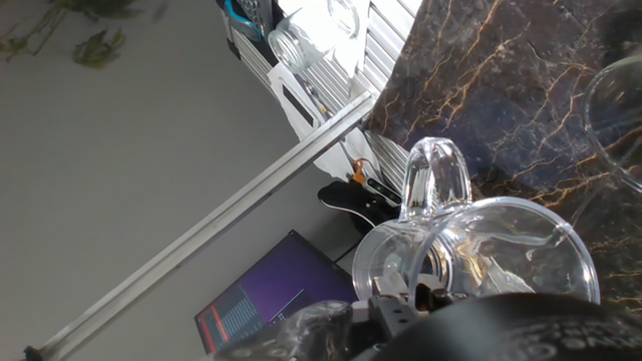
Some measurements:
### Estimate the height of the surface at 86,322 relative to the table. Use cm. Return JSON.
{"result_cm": 49}

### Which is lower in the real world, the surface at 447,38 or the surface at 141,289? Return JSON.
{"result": "surface at 447,38"}

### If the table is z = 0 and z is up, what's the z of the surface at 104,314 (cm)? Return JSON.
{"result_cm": 47}

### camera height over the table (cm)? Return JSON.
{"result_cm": 28}

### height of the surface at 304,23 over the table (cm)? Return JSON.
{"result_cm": 5}

